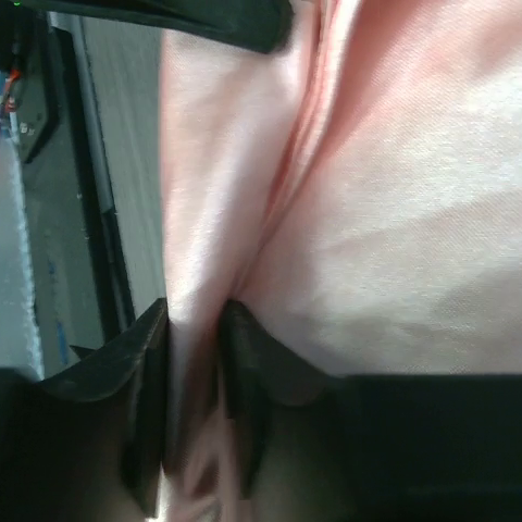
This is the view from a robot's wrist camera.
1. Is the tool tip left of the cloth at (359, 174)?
yes
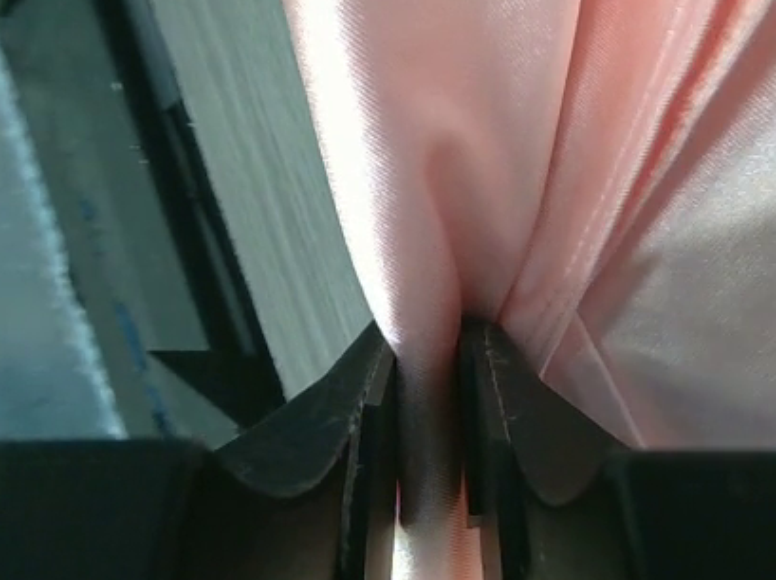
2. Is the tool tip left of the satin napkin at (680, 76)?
yes
